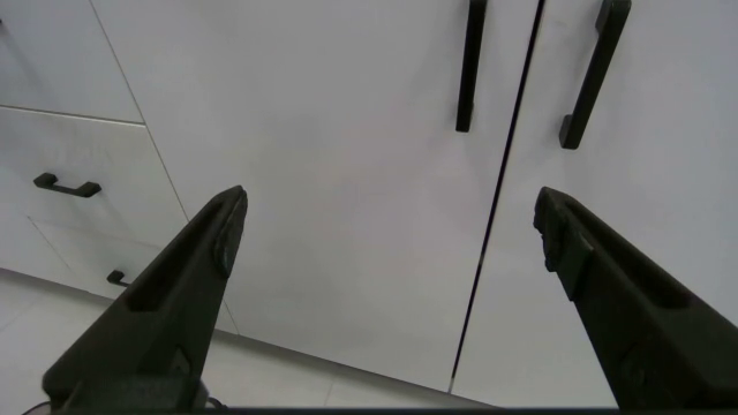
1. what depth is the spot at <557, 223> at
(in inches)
Approx. 4.3 inches.
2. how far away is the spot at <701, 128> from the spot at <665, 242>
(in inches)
Approx. 4.5 inches.
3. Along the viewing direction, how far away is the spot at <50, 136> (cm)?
Approx. 49.7 centimetres.
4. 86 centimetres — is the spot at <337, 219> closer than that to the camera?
Yes.
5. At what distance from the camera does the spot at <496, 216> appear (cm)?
Approx. 37.2 centimetres.
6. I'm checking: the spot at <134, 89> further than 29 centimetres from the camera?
Yes.
